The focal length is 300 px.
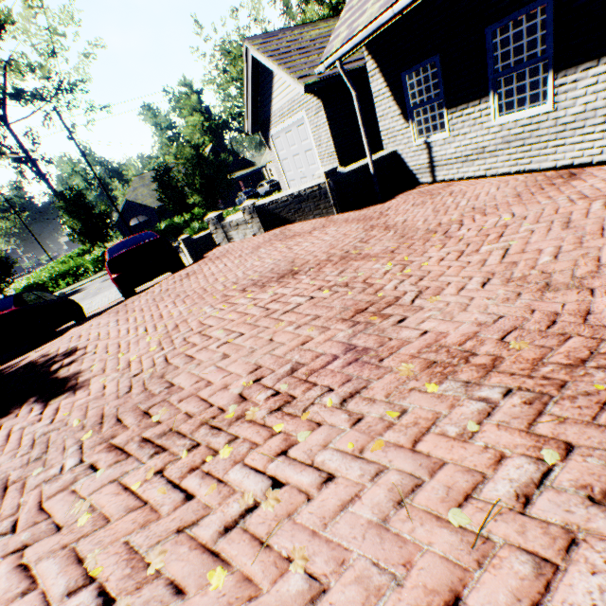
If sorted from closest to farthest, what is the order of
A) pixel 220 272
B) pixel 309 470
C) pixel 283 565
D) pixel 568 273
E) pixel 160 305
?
pixel 283 565
pixel 309 470
pixel 568 273
pixel 160 305
pixel 220 272

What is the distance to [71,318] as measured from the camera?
10477 millimetres

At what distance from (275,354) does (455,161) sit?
671 centimetres

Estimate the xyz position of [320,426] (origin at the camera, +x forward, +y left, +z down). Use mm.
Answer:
(2203, -127, 898)

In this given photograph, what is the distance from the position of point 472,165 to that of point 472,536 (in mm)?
7480

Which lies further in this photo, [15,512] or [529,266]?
[529,266]

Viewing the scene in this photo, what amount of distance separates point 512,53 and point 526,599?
309 inches

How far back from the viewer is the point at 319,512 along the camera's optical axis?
5.55ft

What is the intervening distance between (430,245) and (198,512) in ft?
13.8

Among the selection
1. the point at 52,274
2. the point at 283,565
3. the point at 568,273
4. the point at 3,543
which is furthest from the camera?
the point at 52,274

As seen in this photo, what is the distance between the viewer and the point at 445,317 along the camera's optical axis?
287cm

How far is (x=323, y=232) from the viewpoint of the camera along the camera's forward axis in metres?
6.71

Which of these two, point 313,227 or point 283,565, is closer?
point 283,565

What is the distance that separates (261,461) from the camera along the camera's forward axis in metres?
2.09

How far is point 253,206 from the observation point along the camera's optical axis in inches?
322

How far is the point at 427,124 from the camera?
24.7 ft

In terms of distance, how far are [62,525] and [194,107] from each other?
3195 inches

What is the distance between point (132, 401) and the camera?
3.19m

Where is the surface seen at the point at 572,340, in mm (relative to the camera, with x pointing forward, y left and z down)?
(2211, -1966, 273)

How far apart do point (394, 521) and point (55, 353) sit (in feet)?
21.6

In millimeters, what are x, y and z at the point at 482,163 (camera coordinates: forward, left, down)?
(6613, -3916, -3048)

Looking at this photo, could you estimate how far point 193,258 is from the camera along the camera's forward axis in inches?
542

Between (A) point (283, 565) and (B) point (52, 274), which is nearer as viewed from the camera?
(A) point (283, 565)
